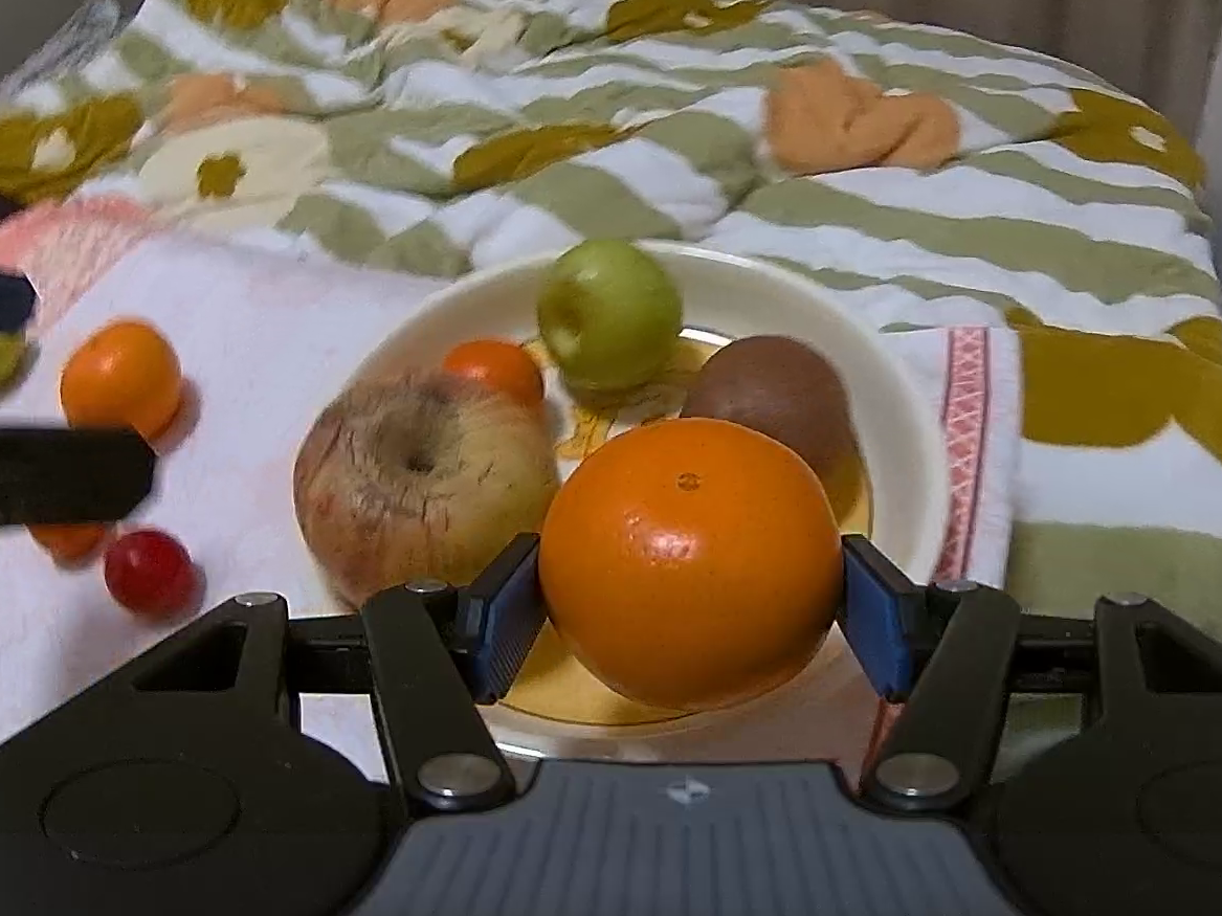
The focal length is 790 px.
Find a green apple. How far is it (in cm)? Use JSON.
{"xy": [607, 307], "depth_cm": 25.5}
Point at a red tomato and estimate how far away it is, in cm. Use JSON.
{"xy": [148, 567], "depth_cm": 20.6}
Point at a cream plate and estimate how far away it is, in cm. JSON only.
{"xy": [735, 297], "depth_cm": 29.5}
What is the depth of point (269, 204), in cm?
75.1
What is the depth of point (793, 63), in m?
0.921
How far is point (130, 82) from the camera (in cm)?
96.3
